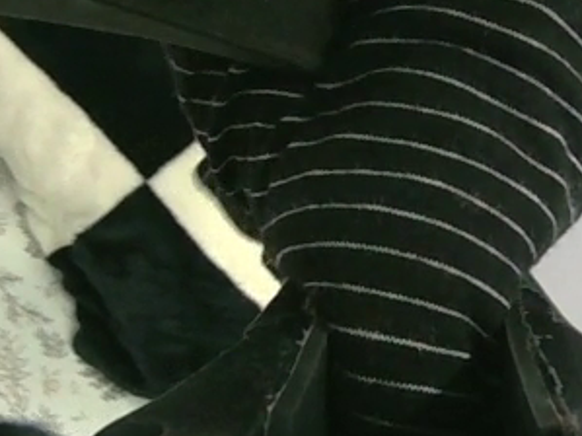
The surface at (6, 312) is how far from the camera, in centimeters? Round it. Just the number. 55
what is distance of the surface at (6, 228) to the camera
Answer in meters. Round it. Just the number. 0.58
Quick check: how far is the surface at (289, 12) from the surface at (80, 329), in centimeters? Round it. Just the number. 48
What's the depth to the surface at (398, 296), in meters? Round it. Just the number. 0.11
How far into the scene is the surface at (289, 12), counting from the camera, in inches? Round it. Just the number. 5
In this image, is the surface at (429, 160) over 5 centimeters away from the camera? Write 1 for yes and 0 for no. 1
